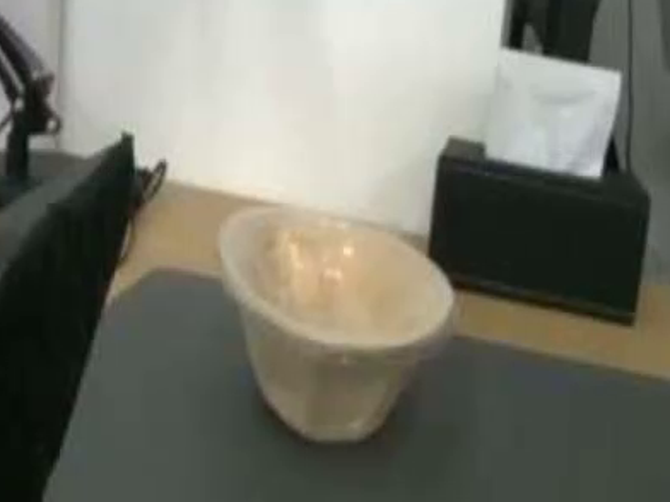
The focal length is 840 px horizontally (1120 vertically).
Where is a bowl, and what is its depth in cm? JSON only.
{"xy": [337, 340], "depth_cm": 43.6}
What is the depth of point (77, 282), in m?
0.112
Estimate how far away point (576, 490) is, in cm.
48.5
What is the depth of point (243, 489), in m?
0.444
